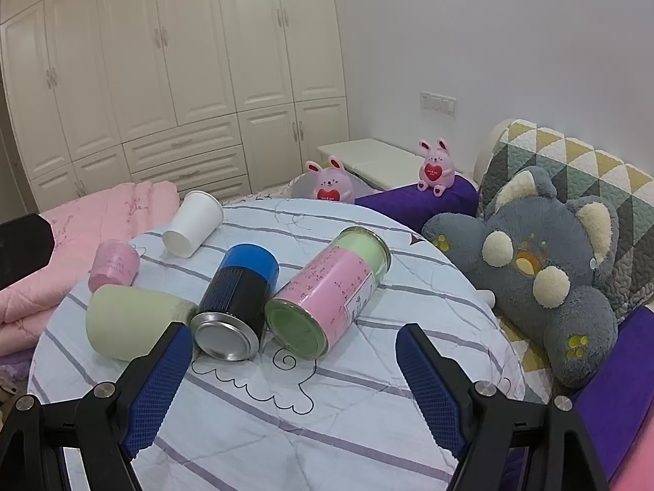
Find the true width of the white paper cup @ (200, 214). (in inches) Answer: 2.3 in
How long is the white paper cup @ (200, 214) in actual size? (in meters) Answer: 0.105 m
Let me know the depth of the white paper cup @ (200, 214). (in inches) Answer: 17.1 in
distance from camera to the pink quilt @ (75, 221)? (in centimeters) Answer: 108.1 cm
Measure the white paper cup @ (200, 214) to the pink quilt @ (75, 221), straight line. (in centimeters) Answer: 102.9 cm
